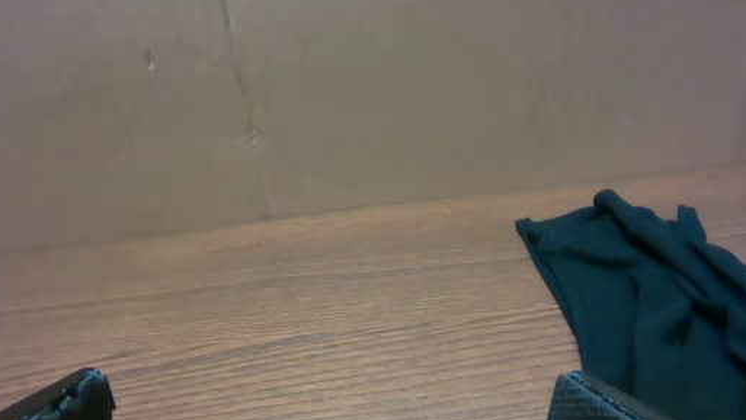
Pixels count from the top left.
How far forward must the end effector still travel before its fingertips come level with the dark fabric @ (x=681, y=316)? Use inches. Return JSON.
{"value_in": 9.0}
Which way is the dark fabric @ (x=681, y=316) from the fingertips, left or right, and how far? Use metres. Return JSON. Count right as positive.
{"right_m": 0.270}
